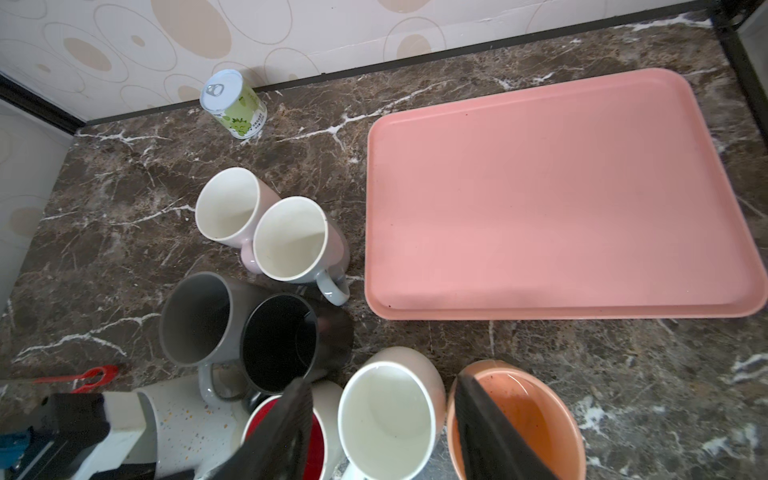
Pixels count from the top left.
Question: In the camera image, does the pale mug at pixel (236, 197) fail to be on the gripper's right?
Answer: yes

Question: To slide the pale mug away from the centre of the photo, which side of it should I push, right or left?
Answer: right

